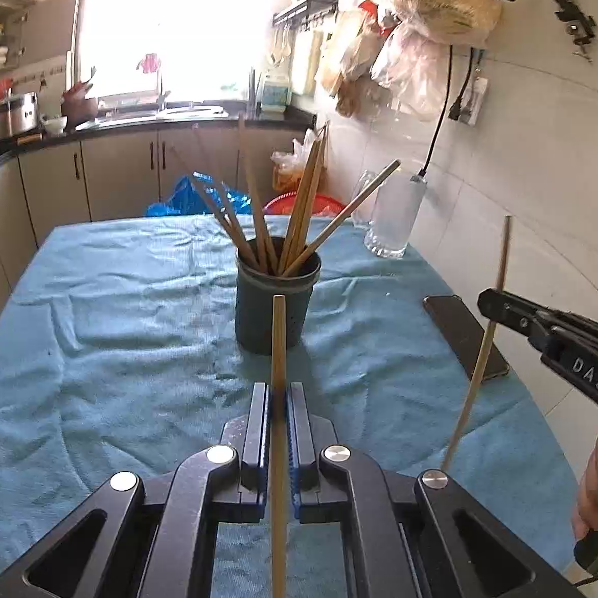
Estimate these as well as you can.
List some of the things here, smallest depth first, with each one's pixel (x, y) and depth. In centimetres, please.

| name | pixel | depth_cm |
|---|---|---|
| dark gray cup | [256, 291] | 28.3 |
| black smartphone | [461, 330] | 39.8 |
| clear glass mug | [397, 201] | 48.1 |
| white plastic bag | [410, 65] | 51.3 |
| blue plastic bag | [184, 200] | 88.3 |
| red plastic basket | [323, 205] | 98.2 |
| white bowl | [53, 127] | 105.3 |

